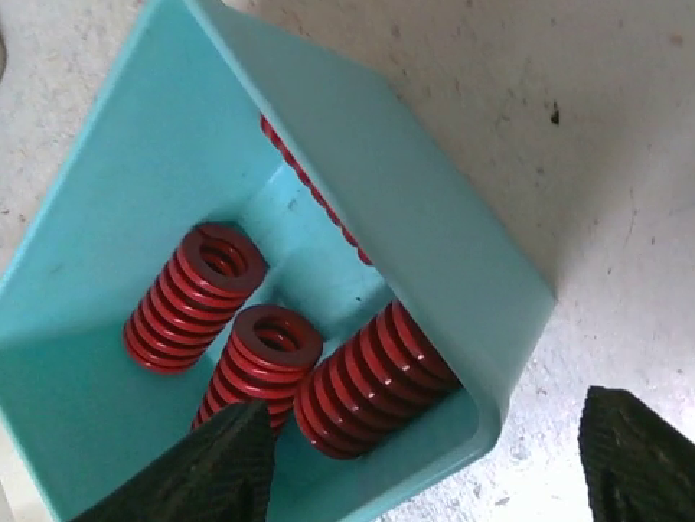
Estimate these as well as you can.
To line up with the teal bin at (173, 155), the gripper must shift left.
To line up with the large red spring at (215, 270), the gripper must shift left.
For the jaws to point directly at the teal bin at (173, 155), the camera frame direction is up.
The axial distance from the jaws to the teal bin at (173, 155) is 7.2 centimetres.
